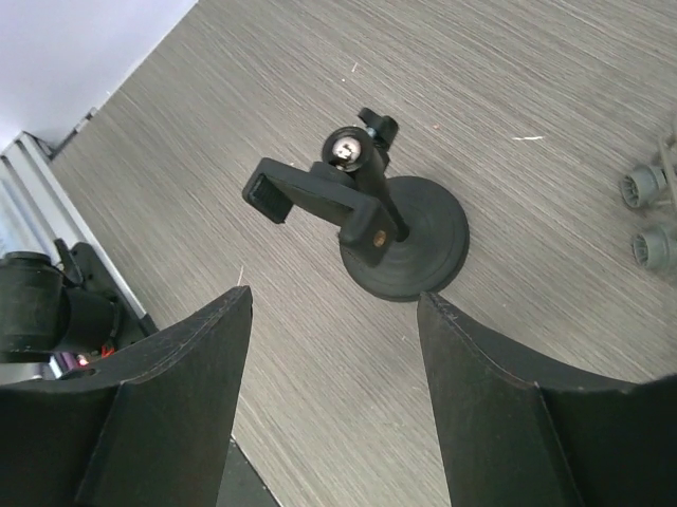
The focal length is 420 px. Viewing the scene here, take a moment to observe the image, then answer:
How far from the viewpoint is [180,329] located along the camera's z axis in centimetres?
10.4

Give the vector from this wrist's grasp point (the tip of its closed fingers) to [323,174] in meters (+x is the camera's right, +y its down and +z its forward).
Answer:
(-0.005, -0.055, 0.047)

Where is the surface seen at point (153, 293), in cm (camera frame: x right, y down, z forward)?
(-19.6, 4.2, 43.4)

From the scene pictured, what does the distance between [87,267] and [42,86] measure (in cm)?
26.4

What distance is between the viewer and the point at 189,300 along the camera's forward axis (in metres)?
0.42

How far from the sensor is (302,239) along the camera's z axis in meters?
0.40

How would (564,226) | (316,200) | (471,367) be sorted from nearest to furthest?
(471,367)
(316,200)
(564,226)

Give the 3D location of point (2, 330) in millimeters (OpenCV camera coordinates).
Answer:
(-254, 58, 308)

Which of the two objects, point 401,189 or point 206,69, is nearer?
point 401,189

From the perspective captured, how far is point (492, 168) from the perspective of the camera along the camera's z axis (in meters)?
0.36

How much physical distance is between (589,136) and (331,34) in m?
0.28

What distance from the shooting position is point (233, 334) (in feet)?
0.42

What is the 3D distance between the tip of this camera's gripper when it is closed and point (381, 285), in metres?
0.20

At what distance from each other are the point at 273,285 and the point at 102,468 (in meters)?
0.33

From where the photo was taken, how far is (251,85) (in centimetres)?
45.8

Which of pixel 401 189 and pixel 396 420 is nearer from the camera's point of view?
pixel 396 420

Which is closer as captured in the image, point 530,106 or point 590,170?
point 590,170

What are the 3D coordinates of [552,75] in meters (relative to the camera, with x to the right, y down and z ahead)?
(0.187, -0.156, 0.361)

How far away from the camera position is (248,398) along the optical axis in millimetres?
376

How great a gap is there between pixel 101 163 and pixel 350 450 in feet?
1.43

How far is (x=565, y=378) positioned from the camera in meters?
0.07

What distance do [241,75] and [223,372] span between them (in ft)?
1.40

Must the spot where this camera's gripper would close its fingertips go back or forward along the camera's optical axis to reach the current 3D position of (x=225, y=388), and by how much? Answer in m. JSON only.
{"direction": "back", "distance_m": 0.030}

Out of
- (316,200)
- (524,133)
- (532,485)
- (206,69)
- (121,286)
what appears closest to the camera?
(532,485)

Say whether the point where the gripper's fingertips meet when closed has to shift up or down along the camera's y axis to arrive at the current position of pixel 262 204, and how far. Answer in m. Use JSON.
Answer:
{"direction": "up", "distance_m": 0.043}

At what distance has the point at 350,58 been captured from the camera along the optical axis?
0.43 m

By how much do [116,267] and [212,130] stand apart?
0.19 metres
